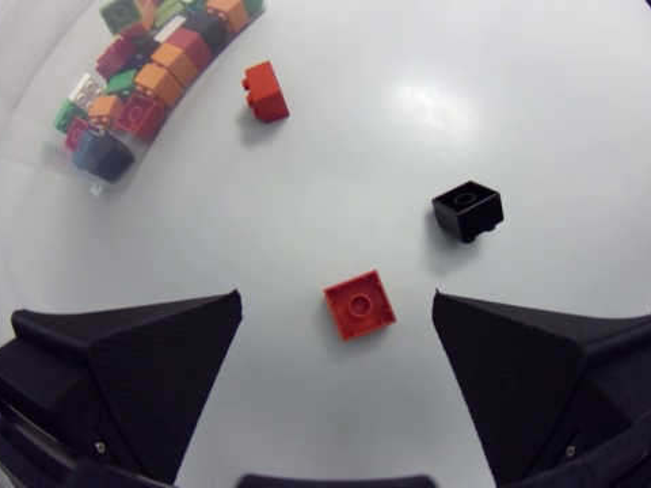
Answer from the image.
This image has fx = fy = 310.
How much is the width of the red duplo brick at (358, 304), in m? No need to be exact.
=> 0.03 meters
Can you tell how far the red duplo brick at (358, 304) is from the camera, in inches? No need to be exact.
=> Approximately 7 inches.
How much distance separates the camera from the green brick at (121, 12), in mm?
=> It's 119 millimeters away.
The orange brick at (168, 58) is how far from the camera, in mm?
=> Approximately 186 millimeters.
